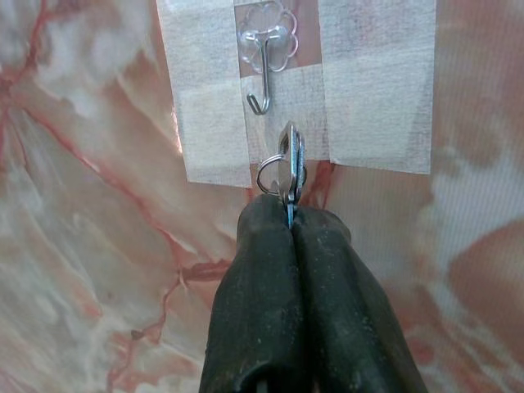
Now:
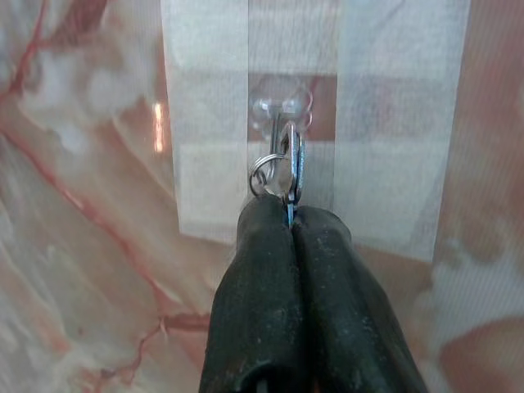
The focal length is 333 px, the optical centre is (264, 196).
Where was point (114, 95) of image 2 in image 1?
[116, 53]
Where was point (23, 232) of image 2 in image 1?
[50, 204]
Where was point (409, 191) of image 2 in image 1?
[400, 101]
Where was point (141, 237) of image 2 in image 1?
[154, 192]
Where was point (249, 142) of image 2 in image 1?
[242, 77]
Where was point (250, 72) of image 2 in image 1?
[235, 6]
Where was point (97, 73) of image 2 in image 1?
[99, 34]
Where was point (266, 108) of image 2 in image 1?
[254, 39]
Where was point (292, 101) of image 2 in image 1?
[277, 27]
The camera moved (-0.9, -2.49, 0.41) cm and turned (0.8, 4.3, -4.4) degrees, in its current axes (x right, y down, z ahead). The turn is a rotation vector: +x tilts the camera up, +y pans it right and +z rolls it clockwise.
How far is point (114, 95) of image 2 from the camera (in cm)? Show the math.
Same point in image 1: (116, 53)
Lens distortion: small
With the camera's turn undone = (116, 53) rotated by (-0.8, -4.3, 4.4) degrees = (98, 41)
Disparity in y = 41 - 95 = -54 px
Pixels from centre = 41 - 196 = -155 px
Depth = (focal length × move down - pixels from centre × move ahead) / disparity = (333 × (-2.49) - (-155) × 0.41) / (-54) = (-829.17 - (-63.55)) / (-54) = -765.62 / (-54) = 14.2 cm
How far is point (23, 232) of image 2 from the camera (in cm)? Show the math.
Same point in image 1: (50, 204)
Lens distortion: small
With the camera's turn undone = (50, 204) rotated by (-0.8, -4.3, 4.4) degrees = (13, 191)
Disparity in y = 191 - 232 = -41 px
Pixels from centre = 191 - 196 = -5 px
Depth = (focal length × move down - pixels from centre × move ahead) / disparity = (333 × (-2.49) - (-5) × 0.41) / (-41) = (-829.17 - (-2.05)) / (-41) = -827.12 / (-41) = 20.2 cm
